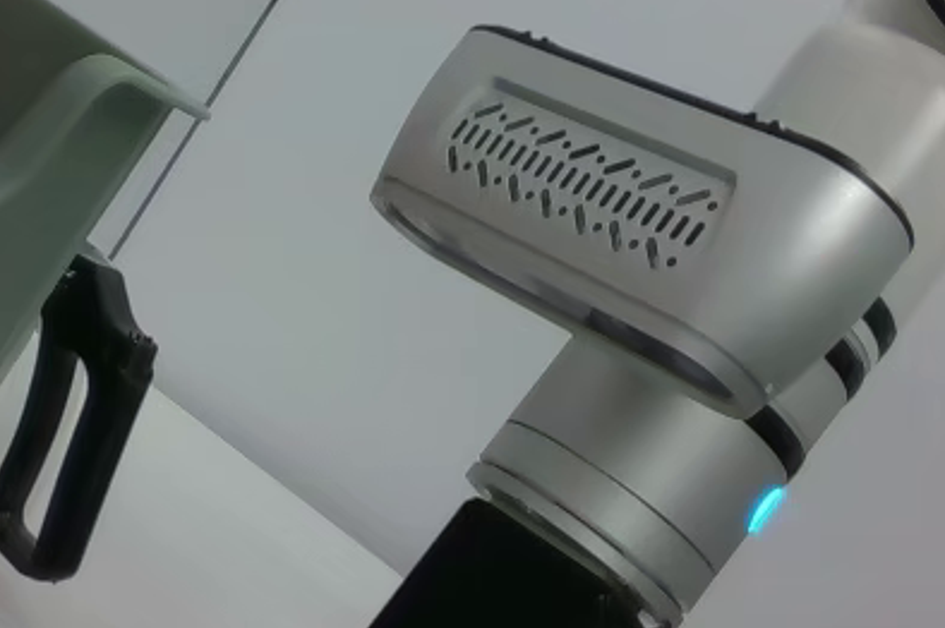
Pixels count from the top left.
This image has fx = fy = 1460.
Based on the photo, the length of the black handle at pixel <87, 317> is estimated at 11 centimetres.
